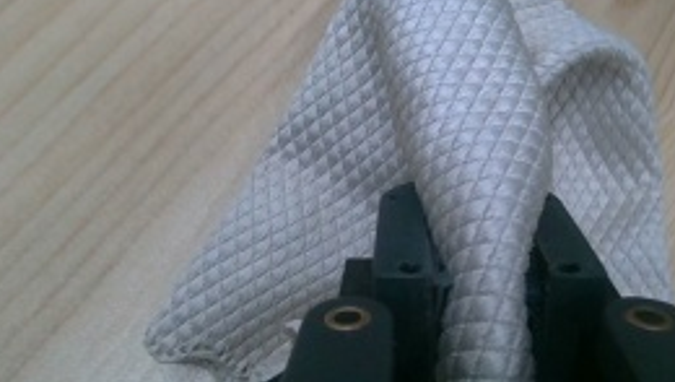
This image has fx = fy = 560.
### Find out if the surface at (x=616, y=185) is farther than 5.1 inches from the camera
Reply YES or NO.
NO

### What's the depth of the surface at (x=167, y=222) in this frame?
Maybe 5.0 inches.

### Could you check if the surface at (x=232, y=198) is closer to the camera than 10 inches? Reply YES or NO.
YES

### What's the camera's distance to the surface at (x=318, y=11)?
That's 5.6 inches.

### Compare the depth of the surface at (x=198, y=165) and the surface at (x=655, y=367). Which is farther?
My answer is the surface at (x=198, y=165).

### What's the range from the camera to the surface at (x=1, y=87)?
About 5.4 inches.

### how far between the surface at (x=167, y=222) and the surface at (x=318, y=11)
Best guess: 2.5 inches.

